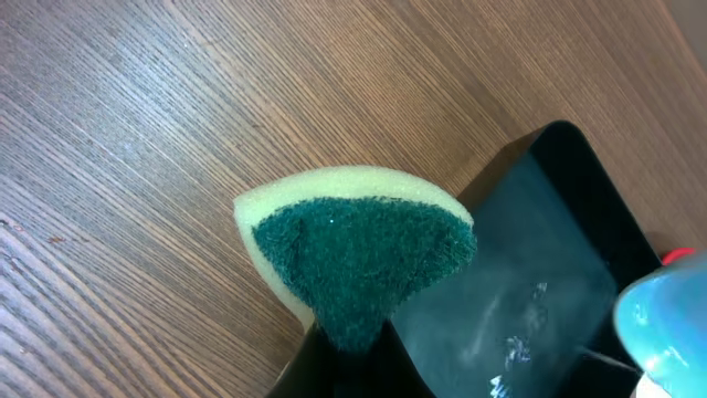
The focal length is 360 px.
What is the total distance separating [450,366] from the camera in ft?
0.808

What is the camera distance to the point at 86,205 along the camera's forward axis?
0.179 meters

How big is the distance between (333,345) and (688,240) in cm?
43.7

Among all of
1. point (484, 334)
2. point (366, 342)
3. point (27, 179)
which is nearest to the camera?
point (366, 342)

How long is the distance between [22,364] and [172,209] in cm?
9.6

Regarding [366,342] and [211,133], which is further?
[211,133]

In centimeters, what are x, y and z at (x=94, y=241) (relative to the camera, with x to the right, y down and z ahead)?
(-13.1, 2.1, 18.0)

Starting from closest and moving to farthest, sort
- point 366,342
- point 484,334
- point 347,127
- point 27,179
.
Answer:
point 366,342 → point 27,179 → point 347,127 → point 484,334

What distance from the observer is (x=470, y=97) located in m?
0.267

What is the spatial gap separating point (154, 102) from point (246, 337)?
0.140m

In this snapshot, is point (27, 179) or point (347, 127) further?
point (347, 127)

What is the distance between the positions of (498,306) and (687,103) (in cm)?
31.2

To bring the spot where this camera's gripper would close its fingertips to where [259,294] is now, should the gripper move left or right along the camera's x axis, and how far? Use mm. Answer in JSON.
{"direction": "left", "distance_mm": 54}

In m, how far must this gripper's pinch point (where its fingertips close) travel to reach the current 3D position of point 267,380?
0.140

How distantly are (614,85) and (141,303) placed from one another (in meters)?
0.410

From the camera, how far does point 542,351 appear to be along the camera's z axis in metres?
0.275

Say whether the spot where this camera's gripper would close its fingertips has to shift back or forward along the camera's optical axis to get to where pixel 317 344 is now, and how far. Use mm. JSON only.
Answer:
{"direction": "back", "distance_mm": 23}

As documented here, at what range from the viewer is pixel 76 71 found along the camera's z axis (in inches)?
7.10

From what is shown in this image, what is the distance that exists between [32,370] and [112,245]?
6.6 centimetres

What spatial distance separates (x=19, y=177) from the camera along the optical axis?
0.558 ft

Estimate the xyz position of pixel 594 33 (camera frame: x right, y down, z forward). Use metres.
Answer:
(0.218, -0.150, 0.321)

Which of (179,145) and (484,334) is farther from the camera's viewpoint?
(484,334)

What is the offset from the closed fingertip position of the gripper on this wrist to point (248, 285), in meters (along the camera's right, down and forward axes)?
(-0.060, 0.015, 0.109)

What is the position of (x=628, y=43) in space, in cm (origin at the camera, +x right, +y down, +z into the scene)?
(26.0, -14.8, 33.6)

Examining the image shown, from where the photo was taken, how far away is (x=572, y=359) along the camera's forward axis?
28.5 centimetres

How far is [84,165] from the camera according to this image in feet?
0.589

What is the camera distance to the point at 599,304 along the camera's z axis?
0.299 meters
